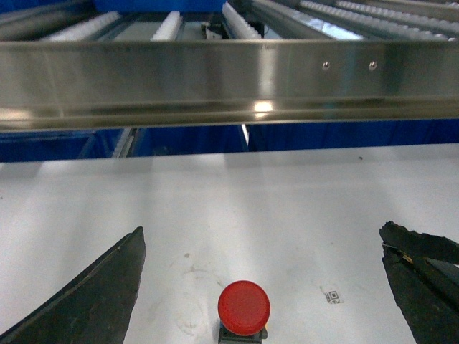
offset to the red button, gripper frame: Left: 0.002 m, down: 0.112 m, forward: 0.054 m.
